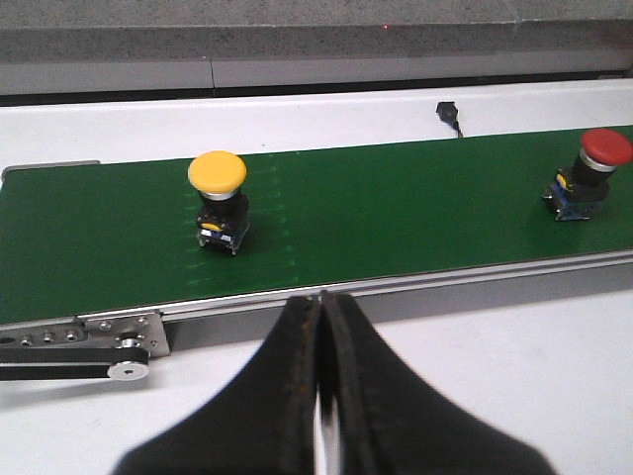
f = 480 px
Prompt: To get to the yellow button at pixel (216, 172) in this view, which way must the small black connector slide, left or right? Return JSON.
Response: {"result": "left"}

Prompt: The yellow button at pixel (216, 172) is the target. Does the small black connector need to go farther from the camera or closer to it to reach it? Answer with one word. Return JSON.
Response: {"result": "closer"}

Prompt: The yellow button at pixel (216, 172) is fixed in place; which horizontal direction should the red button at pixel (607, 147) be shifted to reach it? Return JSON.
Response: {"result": "left"}

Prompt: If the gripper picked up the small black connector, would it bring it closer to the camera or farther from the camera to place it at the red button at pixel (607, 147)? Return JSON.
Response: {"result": "closer"}

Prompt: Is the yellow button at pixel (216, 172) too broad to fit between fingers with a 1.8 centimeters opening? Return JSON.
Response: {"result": true}

